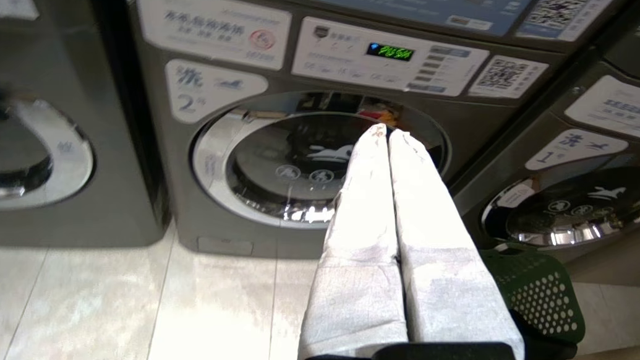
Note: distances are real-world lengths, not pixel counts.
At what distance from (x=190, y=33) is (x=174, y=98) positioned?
0.15m

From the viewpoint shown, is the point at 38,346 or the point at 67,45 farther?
the point at 38,346

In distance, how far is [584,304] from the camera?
1563 mm

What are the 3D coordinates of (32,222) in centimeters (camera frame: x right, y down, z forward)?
(-73.3, 10.9, 109.0)

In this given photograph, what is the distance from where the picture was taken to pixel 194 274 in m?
1.31

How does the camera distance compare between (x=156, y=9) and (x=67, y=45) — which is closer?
(x=156, y=9)

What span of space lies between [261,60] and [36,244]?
1009 millimetres

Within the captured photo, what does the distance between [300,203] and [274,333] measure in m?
0.49

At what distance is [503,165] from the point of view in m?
0.89

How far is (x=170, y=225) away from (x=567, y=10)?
1234mm

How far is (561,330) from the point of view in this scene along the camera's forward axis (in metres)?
1.20

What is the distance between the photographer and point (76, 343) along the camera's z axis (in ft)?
3.81

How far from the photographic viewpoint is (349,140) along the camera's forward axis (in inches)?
32.24

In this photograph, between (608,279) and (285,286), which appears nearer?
(285,286)

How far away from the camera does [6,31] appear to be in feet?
1.88

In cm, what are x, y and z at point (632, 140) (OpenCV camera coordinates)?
(61.4, -7.7, 74.9)

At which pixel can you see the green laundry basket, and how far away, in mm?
[535,294], 1319 mm

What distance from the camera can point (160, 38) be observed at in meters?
0.58
